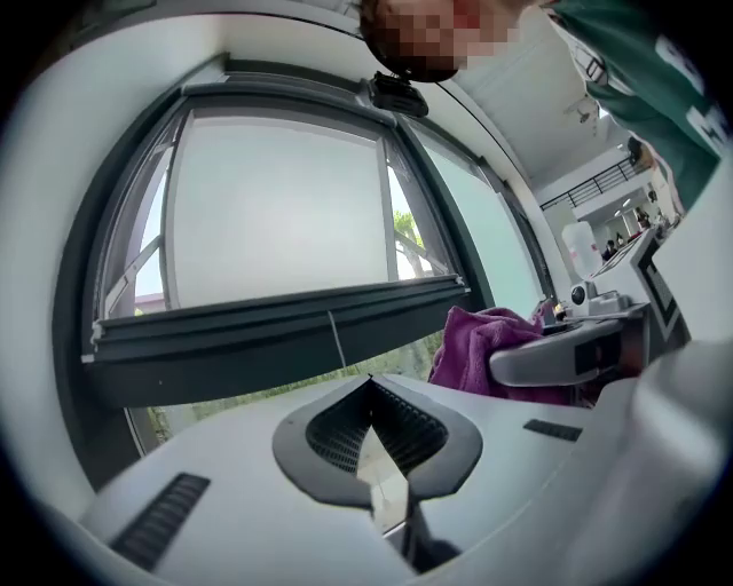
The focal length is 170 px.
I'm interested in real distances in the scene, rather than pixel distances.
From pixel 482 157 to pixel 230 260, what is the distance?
2.63 meters

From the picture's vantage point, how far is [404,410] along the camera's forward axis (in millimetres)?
73

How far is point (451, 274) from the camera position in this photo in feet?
1.58

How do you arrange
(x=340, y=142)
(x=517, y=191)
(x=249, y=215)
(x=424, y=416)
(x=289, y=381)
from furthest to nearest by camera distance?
(x=517, y=191) → (x=340, y=142) → (x=249, y=215) → (x=289, y=381) → (x=424, y=416)

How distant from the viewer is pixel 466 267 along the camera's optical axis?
0.51m

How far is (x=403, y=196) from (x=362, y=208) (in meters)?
0.23

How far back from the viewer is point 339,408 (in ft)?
0.24

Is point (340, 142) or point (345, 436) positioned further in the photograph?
point (340, 142)

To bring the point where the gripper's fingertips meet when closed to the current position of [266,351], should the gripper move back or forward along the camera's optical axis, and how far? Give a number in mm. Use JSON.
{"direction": "forward", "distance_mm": 162}

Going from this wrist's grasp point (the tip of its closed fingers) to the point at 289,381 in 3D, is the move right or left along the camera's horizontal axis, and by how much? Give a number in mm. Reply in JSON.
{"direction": "left", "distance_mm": 155}

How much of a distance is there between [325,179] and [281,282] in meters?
0.36

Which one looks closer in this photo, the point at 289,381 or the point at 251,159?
the point at 289,381

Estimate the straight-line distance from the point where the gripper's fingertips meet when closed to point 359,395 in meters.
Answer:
0.03

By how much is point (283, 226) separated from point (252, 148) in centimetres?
29.2

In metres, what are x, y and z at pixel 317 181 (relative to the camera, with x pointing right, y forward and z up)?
(-0.158, 0.472, 0.341)

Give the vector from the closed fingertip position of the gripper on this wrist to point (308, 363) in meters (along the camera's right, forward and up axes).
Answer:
(-0.122, 0.195, -0.084)

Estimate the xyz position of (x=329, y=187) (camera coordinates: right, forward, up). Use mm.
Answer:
(-125, 490, 329)

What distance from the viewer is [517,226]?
1463mm

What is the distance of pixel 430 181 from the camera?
0.56 m

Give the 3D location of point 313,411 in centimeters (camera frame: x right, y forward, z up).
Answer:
(-2.3, 6.2, -5.1)

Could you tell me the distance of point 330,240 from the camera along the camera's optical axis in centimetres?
47.2

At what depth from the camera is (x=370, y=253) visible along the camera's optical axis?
0.53m

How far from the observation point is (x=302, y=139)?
45.7 cm

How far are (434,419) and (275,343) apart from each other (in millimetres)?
301

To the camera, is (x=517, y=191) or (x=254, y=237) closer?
(x=254, y=237)

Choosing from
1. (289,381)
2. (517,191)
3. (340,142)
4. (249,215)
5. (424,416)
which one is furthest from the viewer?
(517,191)

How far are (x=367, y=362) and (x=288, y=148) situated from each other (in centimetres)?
67.1
